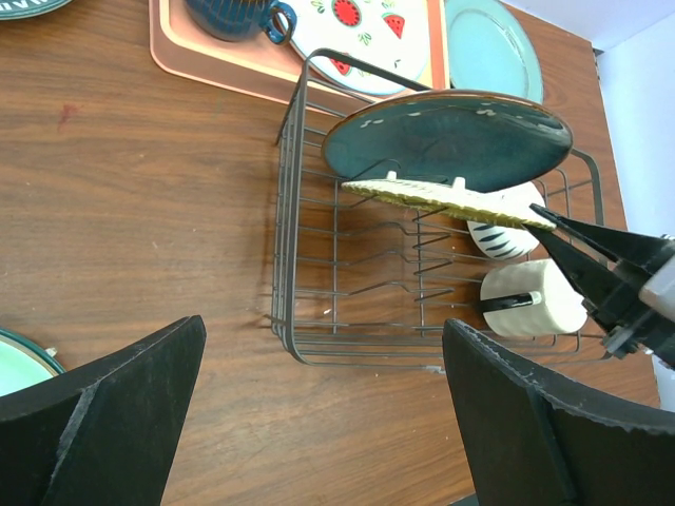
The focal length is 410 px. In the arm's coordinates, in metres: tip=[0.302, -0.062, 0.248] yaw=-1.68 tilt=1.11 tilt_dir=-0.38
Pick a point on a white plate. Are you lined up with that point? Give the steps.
White plate: at (381, 32)
Going straight down, the gripper lands at: (199, 333)
Gap right in the picture ≈ 0.172 m
Gap up in the picture ≈ 0.347 m
Picture right, in the arm's axes = (cos(yaw), sin(yaw)) = (cos(-1.68), sin(-1.68)) = (-0.109, -0.994)
Picture up, in the arm's axes = (-sin(yaw), cos(yaw)) = (0.994, -0.109)
Move = gap right * picture right + gap up * picture up = 0.172 * (-0.109, -0.994) + 0.347 * (0.994, -0.109) = (0.326, -0.209) m
Goal = tip + move = (0.302, -0.062) + (0.326, -0.209) = (0.628, -0.271) m
Distance to move = sqrt(0.326^2 + (-0.209)^2) = 0.387 m
Lined up (within 0.02 m)? 0.387 >= 0.02, so no
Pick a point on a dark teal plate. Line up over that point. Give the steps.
Dark teal plate: at (493, 139)
Going straight down, the gripper lands at: (199, 333)
Gap right in the picture ≈ 0.184 m
Gap up in the picture ≈ 0.151 m
Picture right, in the arm's axes = (cos(yaw), sin(yaw)) = (cos(-1.68), sin(-1.68)) = (-0.109, -0.994)
Picture up, in the arm's axes = (-sin(yaw), cos(yaw)) = (0.994, -0.109)
Move = gap right * picture right + gap up * picture up = 0.184 * (-0.109, -0.994) + 0.151 * (0.994, -0.109) = (0.130, -0.199) m
Goal = tip + move = (0.302, -0.062) + (0.130, -0.199) = (0.432, -0.261) m
Distance to move = sqrt(0.130^2 + (-0.199)^2) = 0.238 m
Lined up to begin with (within 0.02 m)? 0.238 >= 0.02, so no
